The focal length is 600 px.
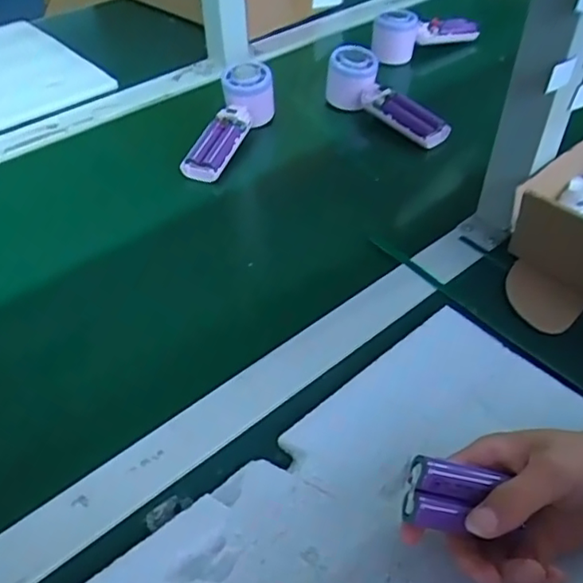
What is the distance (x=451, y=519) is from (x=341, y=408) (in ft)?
0.376

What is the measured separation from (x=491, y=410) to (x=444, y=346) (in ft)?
0.185

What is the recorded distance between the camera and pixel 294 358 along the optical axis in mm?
464

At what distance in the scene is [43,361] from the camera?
652 mm

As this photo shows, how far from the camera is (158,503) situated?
1.240ft

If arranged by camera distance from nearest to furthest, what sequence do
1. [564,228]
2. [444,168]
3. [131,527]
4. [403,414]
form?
[131,527] < [403,414] < [564,228] < [444,168]

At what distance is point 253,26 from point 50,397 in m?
0.778

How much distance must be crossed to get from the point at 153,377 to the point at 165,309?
0.095 m

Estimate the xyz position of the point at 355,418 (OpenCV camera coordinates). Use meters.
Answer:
(0.044, 0.087, 0.411)

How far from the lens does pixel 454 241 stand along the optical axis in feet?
1.805

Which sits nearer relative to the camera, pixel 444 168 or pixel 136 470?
pixel 136 470

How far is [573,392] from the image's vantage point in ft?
1.372

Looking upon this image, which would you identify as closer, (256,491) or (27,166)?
(256,491)

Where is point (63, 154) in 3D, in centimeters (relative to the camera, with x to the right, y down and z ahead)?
(-24.1, -14.4, 63.3)

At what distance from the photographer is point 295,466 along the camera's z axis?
15.19 inches

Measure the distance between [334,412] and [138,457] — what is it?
13.4 centimetres

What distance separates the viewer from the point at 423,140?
0.665 metres

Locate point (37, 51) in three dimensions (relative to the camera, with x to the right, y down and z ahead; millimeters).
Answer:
(-337, -319, 797)

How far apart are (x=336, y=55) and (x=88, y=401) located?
0.490 meters

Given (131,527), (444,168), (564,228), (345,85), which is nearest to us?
(131,527)

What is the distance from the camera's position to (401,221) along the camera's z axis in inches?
54.40

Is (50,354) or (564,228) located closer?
(564,228)

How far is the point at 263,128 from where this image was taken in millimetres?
708
